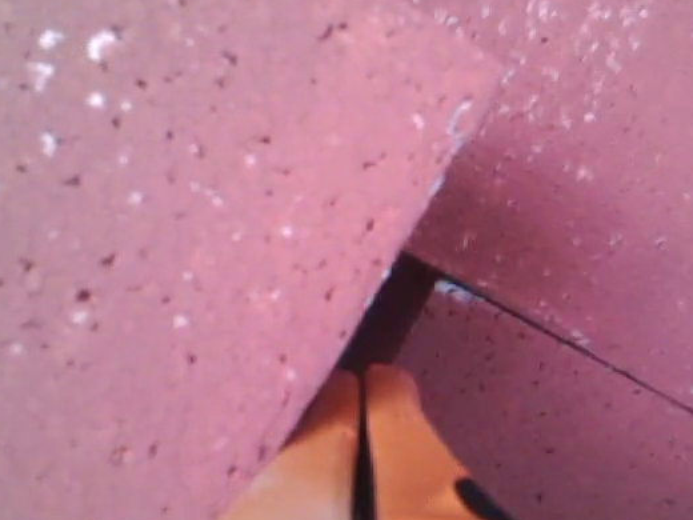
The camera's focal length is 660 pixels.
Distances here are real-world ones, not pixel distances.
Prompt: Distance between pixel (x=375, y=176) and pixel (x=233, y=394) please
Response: Approx. 36 mm.

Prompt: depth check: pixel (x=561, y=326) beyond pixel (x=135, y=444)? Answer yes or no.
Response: Yes.

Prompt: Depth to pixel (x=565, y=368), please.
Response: Approx. 178 mm.

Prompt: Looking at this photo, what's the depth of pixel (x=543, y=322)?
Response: Approx. 176 mm.

